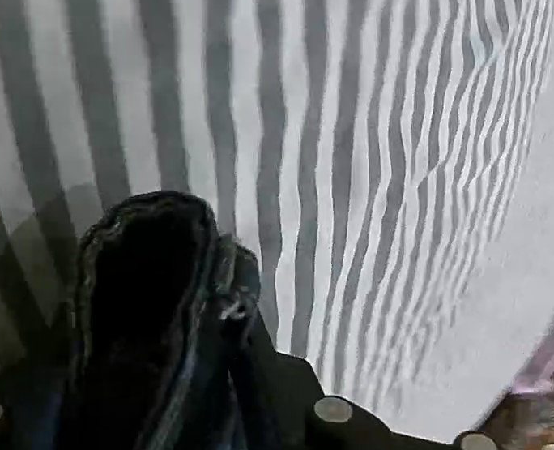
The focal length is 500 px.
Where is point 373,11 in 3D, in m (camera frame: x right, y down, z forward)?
(0.032, -0.063, 0.139)

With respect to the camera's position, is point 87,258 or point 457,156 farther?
point 457,156

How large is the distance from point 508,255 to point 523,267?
103 millimetres

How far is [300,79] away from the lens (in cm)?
13.2

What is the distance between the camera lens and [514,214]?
34.6 cm

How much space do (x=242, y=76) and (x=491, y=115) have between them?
167 millimetres

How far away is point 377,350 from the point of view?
275 mm

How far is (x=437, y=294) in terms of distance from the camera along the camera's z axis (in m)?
0.298

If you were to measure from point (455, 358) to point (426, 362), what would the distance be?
0.092 metres

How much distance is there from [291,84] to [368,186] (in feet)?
0.203

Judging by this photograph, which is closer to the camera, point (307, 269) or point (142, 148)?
point (142, 148)

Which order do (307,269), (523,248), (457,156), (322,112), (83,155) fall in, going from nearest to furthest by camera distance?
(83,155) < (322,112) < (307,269) < (457,156) < (523,248)

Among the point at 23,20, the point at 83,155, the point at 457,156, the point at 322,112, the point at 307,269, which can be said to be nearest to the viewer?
the point at 23,20

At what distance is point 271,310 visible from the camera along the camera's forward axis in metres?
0.179

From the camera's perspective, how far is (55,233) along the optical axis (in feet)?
0.344

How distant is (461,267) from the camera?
307mm

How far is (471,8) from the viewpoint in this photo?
0.179 metres

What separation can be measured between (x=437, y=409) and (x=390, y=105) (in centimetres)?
46.6

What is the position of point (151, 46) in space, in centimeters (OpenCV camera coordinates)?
(-2.6, -3.8, 9.9)

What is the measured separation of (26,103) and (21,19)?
1.7 cm

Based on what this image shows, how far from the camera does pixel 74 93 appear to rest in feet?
0.302

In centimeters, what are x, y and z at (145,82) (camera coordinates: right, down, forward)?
(-2.8, -3.1, 10.2)

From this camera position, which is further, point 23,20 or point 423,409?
point 423,409
